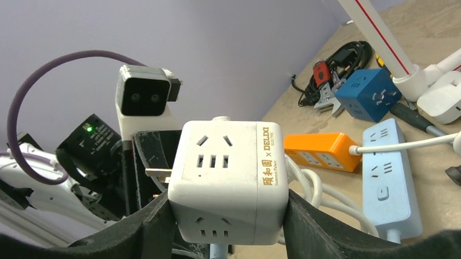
Question: Suppose a caption reads 'the white plug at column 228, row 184 appears on the right side of the blue power strip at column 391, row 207'. Is the caption correct?
Answer: no

Question: Say someone nudges the blue power strip straight away from the middle of the picture. Would it slide left or right?
Answer: right

